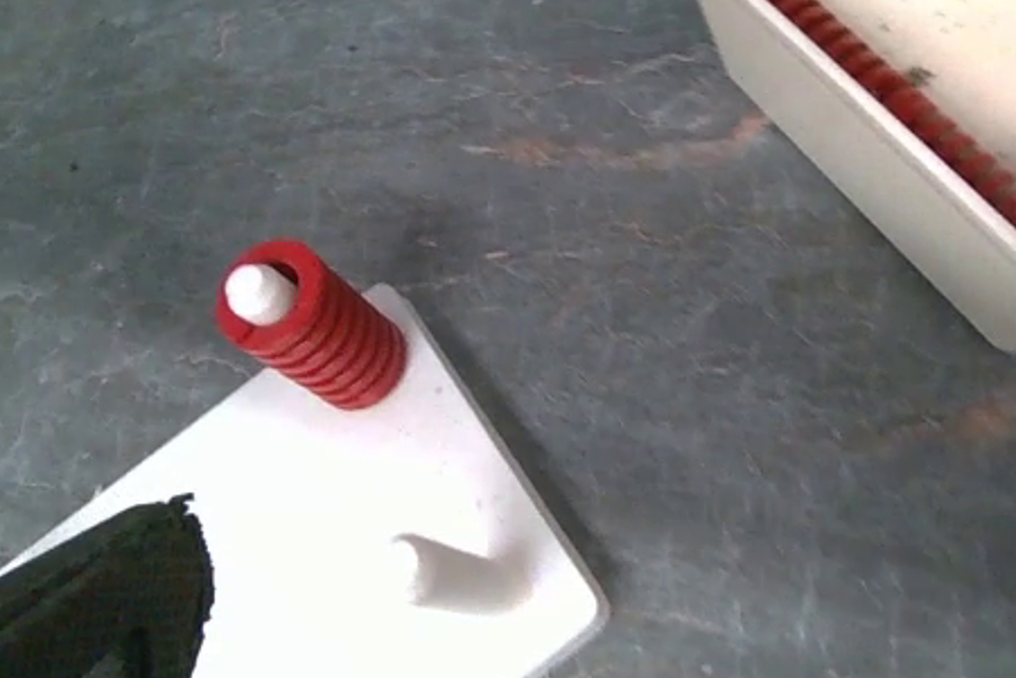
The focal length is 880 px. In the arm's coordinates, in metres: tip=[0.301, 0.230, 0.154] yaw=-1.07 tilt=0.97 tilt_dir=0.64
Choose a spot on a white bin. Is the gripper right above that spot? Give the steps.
White bin: at (901, 186)
Spot straight below the gripper: (725, 631)
Gap right in the image ≈ 0.053 m
Gap up in the image ≈ 0.093 m
Image right, in the arm's axes = (cos(yaw), sin(yaw)) = (cos(-1.07), sin(-1.07)) = (0.480, -0.877)
Image up, in the arm's axes = (-sin(yaw), cos(yaw)) = (0.877, 0.480)
Move = gap right × image right + gap up × image up = 0.053 × (0.480, -0.877) + 0.093 × (0.877, 0.480) = (0.107, -0.002) m
Goal = tip + move = (0.301, 0.230) + (0.107, -0.002) = (0.408, 0.228) m
Distance to move = √(0.107² + (-0.002)²) = 0.107 m
Lined up (within 0.02 m)? 0.107 ≥ 0.02, so no
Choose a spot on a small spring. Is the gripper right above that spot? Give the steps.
Small spring: at (317, 328)
Spot straight below the gripper: (725, 631)
Gap right in the image ≈ -0.089 m
Gap up in the image ≈ 0.066 m
Image right, in the arm's axes = (cos(yaw), sin(yaw)) = (cos(-1.07), sin(-1.07)) = (0.480, -0.877)
Image up, in the arm's axes = (-sin(yaw), cos(yaw)) = (0.877, 0.480)
Move = gap right × image right + gap up × image up = -0.089 × (0.480, -0.877) + 0.066 × (0.877, 0.480) = (0.015, 0.110) m
Goal = tip + move = (0.301, 0.230) + (0.015, 0.110) = (0.316, 0.340) m
Distance to move = √(0.015² + 0.110²) = 0.111 m
Lined up (within 0.02 m)? 0.111 ≥ 0.02, so no
